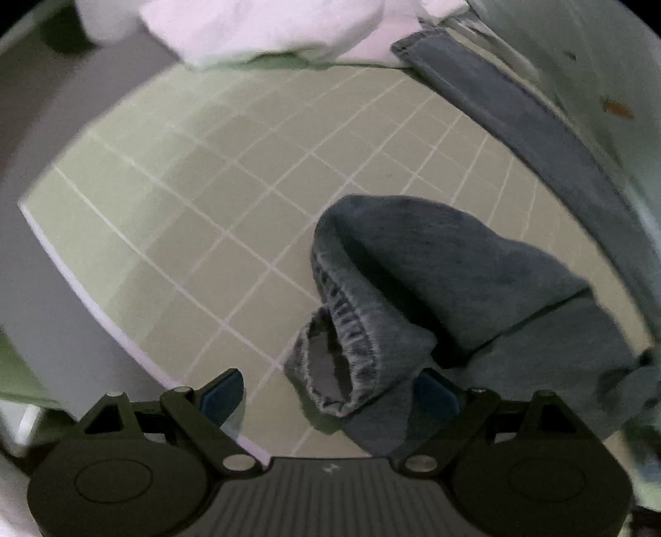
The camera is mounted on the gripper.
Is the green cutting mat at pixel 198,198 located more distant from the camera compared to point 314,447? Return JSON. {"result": true}
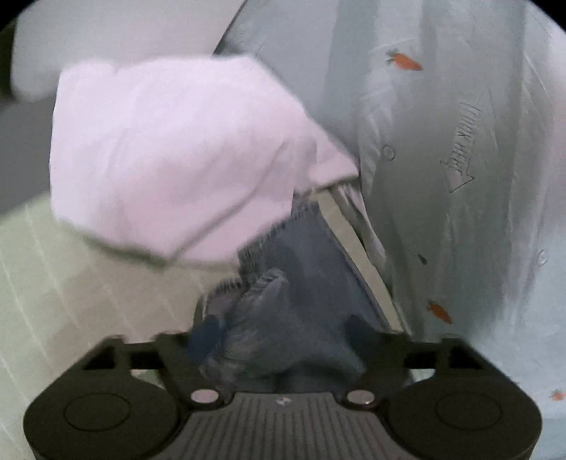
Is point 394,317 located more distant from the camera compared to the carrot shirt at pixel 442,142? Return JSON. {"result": true}
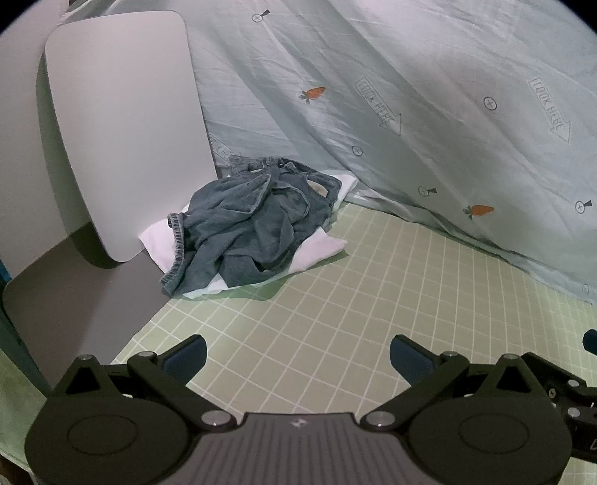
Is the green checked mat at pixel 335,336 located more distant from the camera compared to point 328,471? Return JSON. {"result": true}
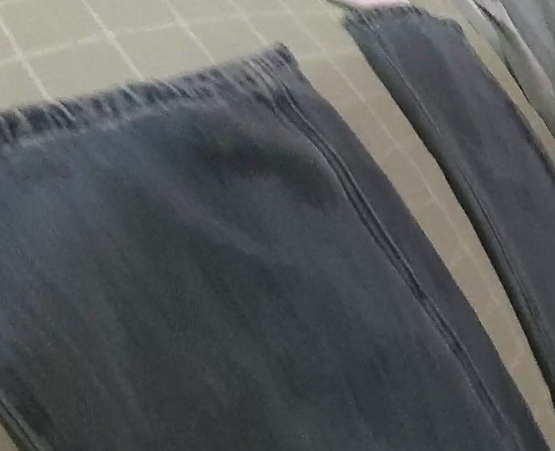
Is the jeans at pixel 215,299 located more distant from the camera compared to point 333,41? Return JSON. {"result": false}
